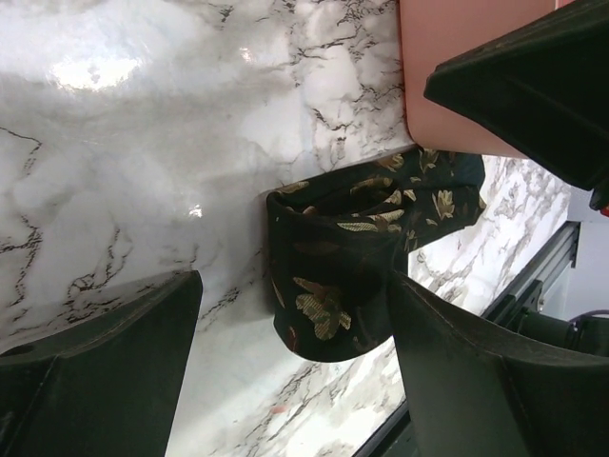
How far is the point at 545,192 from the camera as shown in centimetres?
51.3

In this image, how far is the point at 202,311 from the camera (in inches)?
6.38

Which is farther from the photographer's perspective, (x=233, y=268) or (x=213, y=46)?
(x=233, y=268)

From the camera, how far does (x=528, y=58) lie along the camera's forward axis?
5.35 inches

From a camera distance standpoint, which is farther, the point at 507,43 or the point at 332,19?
the point at 332,19

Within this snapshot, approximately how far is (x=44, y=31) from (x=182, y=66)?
0.139 ft

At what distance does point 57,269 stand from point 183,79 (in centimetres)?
8.0

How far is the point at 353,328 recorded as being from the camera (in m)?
0.153

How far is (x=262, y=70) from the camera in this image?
0.161 m

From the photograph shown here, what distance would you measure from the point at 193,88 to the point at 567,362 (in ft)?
0.462

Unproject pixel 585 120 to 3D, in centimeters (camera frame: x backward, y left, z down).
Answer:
(-13.3, -10.1, -4.1)

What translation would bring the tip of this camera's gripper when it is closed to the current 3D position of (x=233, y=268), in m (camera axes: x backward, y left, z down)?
(-0.020, 0.027, -0.002)

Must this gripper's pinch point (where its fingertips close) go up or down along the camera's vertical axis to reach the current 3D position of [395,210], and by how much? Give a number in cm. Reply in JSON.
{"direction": "up", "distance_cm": 2.8}

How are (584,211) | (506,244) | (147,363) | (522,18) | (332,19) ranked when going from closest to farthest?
(147,363), (522,18), (332,19), (506,244), (584,211)

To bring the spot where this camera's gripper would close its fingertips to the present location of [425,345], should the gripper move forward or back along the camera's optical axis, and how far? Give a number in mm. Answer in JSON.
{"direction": "back", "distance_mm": 47}

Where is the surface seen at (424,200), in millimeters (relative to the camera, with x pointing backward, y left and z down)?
(-255, -81, -22)

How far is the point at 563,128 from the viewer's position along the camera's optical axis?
141mm

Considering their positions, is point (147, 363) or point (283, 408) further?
point (283, 408)

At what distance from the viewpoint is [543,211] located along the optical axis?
0.522 meters

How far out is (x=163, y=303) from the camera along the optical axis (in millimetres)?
112

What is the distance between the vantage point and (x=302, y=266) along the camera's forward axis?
14.7cm

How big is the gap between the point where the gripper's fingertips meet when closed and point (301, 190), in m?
0.051

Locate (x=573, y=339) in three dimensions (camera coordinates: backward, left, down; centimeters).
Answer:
(-44.6, -32.3, 12.9)

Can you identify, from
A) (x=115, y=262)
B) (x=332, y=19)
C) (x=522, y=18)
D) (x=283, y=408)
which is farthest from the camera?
(x=283, y=408)

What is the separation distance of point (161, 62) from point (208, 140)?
0.106 ft

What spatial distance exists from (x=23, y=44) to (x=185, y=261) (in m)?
0.086

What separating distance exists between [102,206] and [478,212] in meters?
0.289
